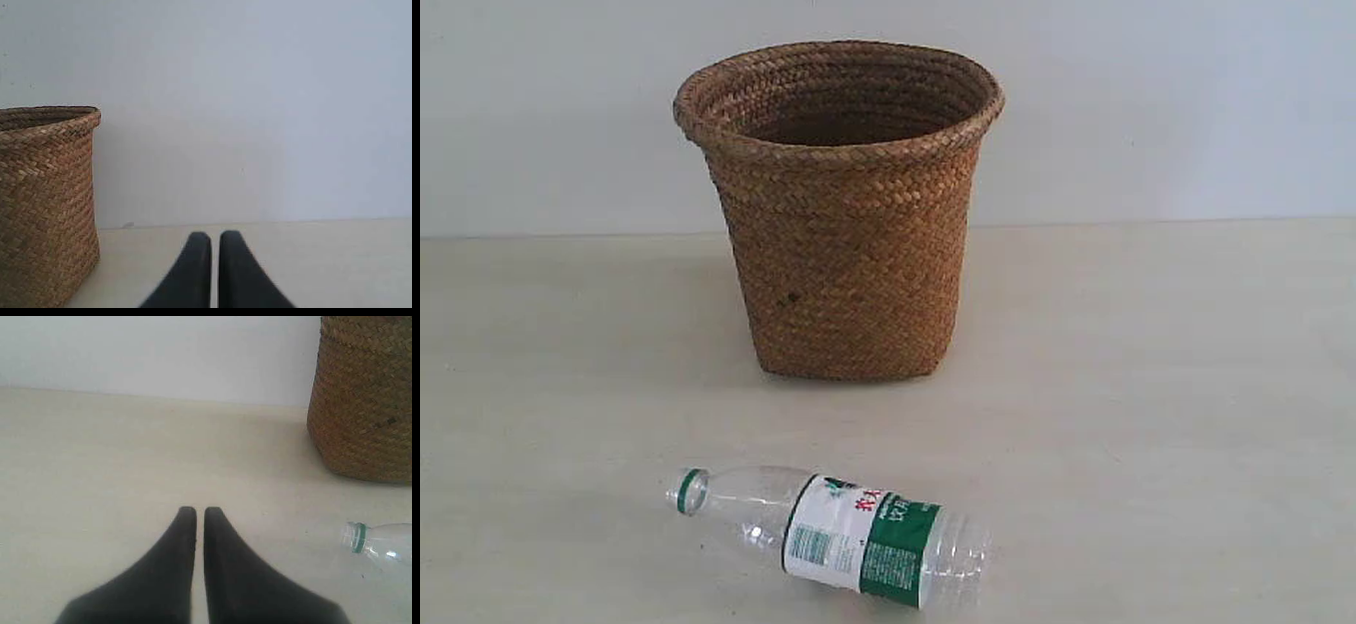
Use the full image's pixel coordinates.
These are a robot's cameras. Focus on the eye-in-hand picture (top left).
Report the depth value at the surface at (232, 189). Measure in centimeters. 68.5
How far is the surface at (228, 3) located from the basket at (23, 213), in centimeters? 39.6
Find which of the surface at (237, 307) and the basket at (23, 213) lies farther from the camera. basket at (23, 213)
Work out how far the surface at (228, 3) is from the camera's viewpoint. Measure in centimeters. 59.8
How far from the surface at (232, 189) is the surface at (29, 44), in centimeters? 40.1
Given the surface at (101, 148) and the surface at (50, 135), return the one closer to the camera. surface at (50, 135)
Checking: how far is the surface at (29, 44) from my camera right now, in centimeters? 65.6
